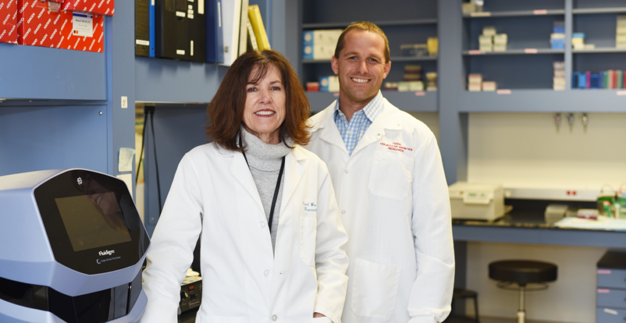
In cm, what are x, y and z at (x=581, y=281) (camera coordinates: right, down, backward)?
(219, 98, -446)

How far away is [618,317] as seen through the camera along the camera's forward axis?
346 centimetres

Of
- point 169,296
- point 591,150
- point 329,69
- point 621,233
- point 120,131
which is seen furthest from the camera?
point 329,69

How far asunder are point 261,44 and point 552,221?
8.90 ft

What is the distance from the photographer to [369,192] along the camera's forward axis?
1854 mm

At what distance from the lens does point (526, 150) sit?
460 centimetres

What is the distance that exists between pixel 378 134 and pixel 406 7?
135 inches

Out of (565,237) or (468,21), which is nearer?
(565,237)

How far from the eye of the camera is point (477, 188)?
12.9 ft

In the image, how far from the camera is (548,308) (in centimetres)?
450

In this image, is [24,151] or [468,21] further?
[468,21]

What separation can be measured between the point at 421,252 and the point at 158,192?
127cm

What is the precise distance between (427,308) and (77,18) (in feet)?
4.43

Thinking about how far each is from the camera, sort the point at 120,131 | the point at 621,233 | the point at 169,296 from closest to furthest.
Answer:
1. the point at 169,296
2. the point at 120,131
3. the point at 621,233

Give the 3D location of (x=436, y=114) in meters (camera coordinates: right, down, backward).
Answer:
(1.12, -0.43, -4.91)

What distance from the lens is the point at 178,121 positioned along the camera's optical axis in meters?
2.42

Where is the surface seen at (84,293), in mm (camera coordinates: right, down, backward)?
(-431, 249, -1026)

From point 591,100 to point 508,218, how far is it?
1052 mm

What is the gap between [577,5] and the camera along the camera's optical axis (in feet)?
14.3

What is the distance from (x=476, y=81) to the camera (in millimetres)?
4395

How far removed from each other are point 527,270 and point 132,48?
3129 millimetres

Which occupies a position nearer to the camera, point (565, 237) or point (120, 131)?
point (120, 131)

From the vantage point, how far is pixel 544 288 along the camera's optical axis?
14.4 ft
